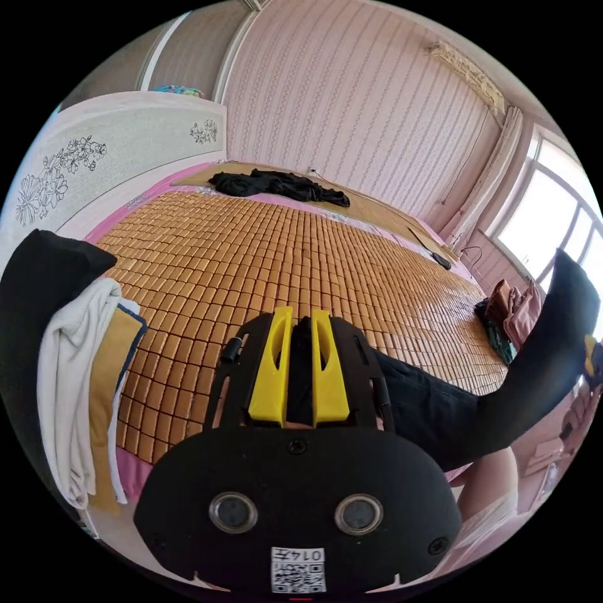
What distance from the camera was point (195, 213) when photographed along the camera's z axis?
51.2 cm

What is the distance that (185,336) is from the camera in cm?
26.0

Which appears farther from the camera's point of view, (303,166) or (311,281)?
(303,166)

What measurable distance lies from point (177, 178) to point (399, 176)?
194.3 cm

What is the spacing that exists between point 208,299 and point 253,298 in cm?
9.2

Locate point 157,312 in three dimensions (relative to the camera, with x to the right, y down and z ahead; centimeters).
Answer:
(-27.7, 0.9, 26.8)

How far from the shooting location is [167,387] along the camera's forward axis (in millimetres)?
203

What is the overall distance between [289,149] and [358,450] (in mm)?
1920

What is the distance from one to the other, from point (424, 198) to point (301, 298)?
83.75 inches

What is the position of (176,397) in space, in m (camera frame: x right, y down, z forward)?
(-0.185, 0.131, 0.200)

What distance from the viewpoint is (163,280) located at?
31.5 cm

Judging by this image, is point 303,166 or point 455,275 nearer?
point 455,275

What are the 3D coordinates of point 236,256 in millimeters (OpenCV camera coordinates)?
(-168, -129, 417)

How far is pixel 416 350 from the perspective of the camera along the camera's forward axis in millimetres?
390

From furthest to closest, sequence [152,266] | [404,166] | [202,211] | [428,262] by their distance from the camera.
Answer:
[404,166] → [428,262] → [202,211] → [152,266]

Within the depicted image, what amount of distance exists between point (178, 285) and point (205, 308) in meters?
0.095

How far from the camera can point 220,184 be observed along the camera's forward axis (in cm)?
68.5

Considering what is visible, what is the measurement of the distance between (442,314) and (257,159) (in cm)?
187.9

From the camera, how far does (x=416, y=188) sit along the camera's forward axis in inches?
55.61

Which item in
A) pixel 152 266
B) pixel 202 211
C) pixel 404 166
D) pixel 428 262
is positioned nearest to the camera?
pixel 152 266

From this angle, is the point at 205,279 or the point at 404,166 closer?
the point at 205,279

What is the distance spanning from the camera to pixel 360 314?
41.1cm

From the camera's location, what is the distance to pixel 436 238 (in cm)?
135.5
